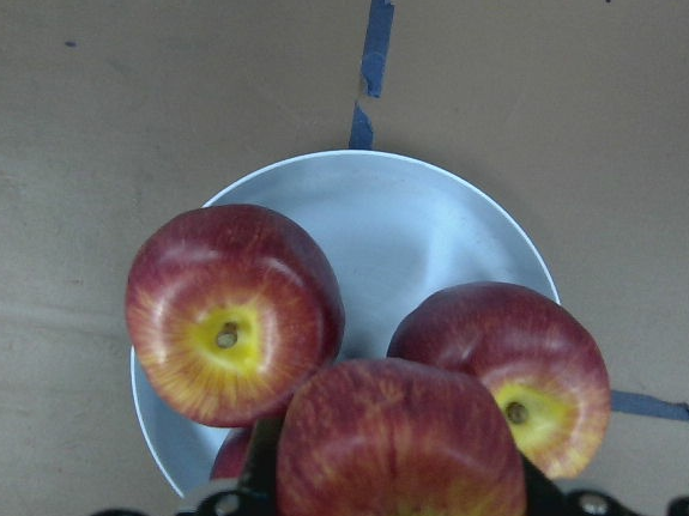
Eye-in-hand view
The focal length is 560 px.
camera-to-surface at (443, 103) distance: 24 cm
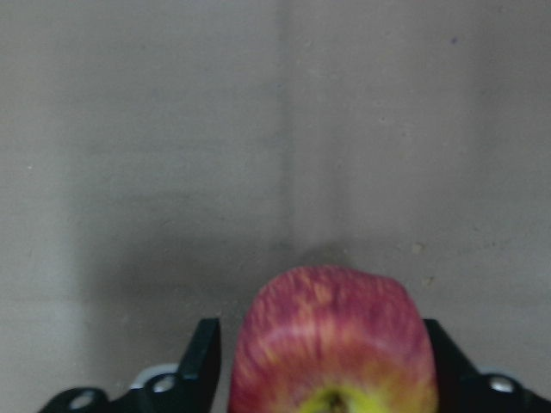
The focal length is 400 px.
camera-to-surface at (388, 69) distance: 15 cm
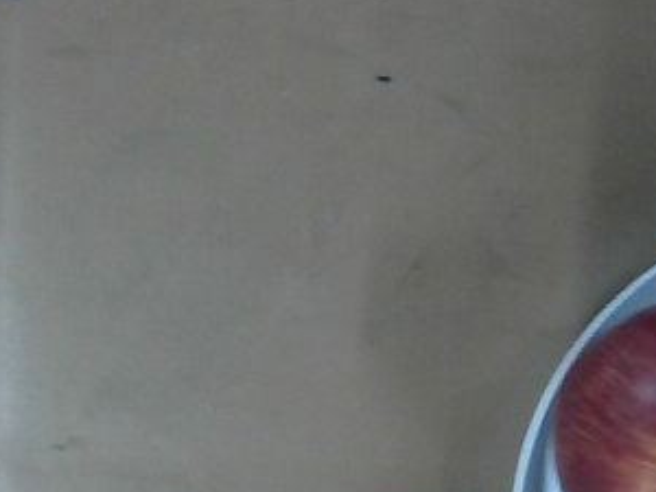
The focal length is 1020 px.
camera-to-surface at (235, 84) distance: 29 cm
